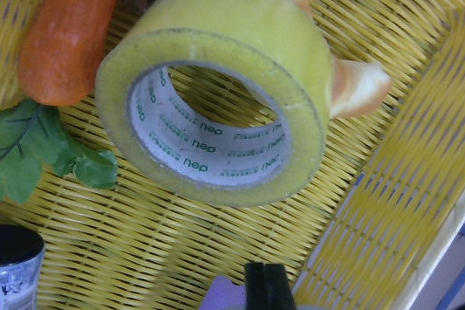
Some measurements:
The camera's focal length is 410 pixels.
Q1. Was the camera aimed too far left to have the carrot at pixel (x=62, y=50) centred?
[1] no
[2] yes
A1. [1]

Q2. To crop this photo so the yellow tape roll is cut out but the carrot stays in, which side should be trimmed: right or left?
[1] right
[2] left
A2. [1]

